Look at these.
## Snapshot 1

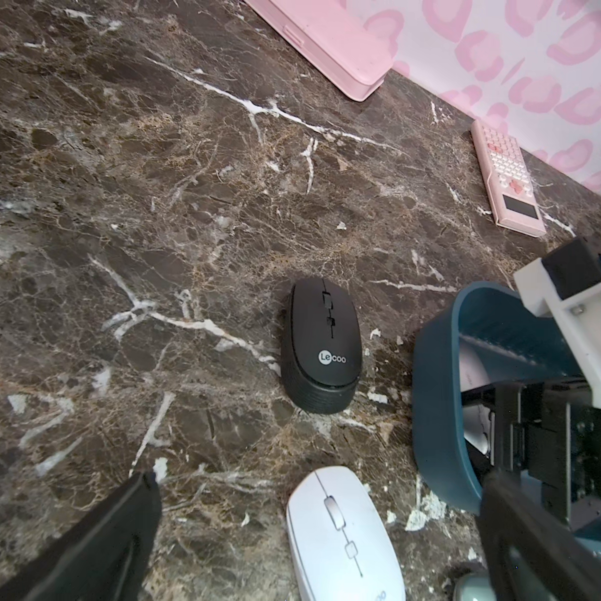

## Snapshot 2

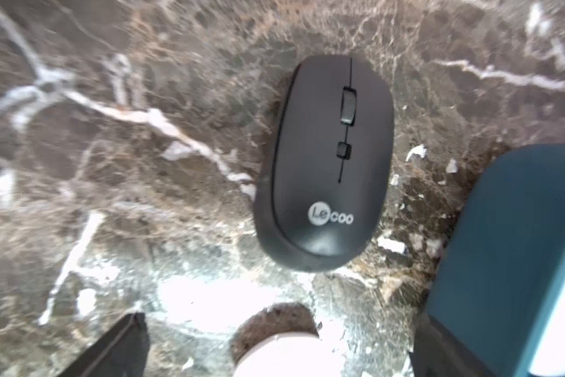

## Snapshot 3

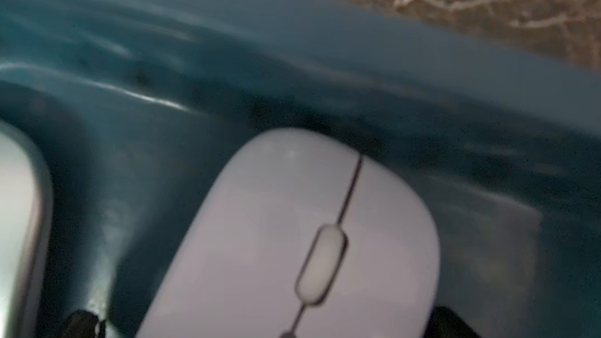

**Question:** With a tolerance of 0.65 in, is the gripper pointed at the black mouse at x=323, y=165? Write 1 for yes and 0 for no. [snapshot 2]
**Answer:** 0

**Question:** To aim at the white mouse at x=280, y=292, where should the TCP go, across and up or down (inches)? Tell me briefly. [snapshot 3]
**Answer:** Just 0.2 in right and 1.0 in up.

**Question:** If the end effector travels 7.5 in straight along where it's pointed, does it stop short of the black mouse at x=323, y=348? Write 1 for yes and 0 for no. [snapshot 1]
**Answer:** 0

